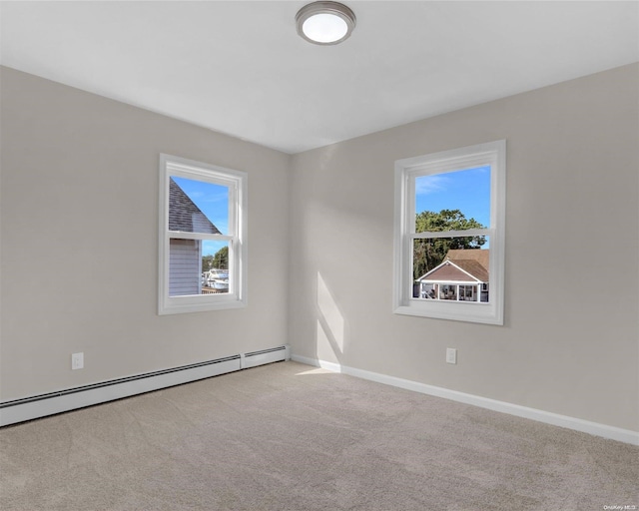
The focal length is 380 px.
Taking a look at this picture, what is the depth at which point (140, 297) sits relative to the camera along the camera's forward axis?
3355mm

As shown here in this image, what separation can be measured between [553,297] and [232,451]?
2.47 metres

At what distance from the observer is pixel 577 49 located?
2371 millimetres

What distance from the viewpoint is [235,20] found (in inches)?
83.5

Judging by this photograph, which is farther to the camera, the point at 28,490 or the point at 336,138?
the point at 336,138

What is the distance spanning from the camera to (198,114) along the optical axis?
137 inches

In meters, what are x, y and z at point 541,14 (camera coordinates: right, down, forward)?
(1.20, -1.31, 2.05)

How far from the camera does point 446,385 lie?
331cm

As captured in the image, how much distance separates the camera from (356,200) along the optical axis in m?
4.01

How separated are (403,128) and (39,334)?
3508 mm

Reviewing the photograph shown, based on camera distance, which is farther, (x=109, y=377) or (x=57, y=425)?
(x=109, y=377)

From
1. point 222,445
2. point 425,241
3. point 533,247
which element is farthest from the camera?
point 425,241

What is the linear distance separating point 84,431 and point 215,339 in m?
1.49

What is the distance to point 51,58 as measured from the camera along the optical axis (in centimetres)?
255

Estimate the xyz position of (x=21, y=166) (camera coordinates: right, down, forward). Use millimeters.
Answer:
(-2129, -638, 2709)

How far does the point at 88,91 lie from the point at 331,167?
235 cm

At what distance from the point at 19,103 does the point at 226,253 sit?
212cm

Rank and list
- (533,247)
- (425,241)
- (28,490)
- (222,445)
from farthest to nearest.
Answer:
(425,241) → (533,247) → (222,445) → (28,490)

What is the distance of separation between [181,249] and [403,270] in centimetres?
220

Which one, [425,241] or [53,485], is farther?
[425,241]

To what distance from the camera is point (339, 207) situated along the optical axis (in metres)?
4.16

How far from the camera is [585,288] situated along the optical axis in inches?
104

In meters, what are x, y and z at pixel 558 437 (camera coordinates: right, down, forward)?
(1.61, 1.23, 2.56)
